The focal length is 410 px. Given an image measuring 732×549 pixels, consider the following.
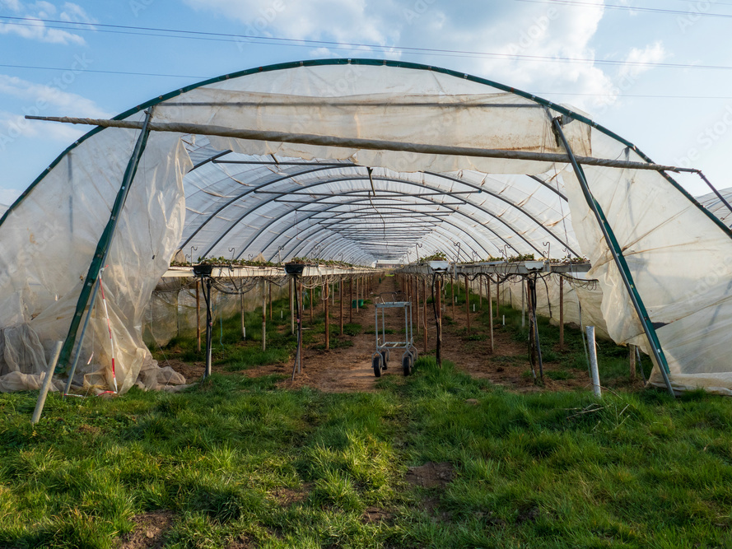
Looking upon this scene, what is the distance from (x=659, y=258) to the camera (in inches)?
239

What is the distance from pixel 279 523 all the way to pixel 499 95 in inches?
249

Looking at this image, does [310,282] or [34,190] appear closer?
[34,190]

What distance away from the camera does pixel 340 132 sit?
20.6 ft

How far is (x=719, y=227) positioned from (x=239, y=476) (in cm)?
705

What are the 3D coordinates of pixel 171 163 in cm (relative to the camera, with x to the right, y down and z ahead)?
(-284, -162, 602)

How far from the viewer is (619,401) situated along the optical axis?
444 centimetres

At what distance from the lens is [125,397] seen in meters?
5.12

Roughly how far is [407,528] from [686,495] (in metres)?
1.89

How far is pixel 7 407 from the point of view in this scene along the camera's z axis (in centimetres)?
445

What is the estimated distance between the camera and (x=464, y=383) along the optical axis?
660 centimetres

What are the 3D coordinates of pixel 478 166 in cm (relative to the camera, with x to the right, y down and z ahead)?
(184, -176, 674)

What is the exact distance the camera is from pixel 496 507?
9.50ft

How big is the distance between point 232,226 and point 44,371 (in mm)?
9232

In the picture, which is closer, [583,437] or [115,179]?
[583,437]

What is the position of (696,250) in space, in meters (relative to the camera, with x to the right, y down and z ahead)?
(4.81, -0.35, 6.02)

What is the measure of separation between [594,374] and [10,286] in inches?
323

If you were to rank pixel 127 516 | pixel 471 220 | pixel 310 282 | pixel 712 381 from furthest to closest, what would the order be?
1. pixel 471 220
2. pixel 310 282
3. pixel 712 381
4. pixel 127 516

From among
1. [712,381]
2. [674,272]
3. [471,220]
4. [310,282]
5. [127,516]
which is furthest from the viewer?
[471,220]

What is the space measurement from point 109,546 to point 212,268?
15.9ft

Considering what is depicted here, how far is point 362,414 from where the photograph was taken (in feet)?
15.4

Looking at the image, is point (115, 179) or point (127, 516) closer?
point (127, 516)

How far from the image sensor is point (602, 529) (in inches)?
101
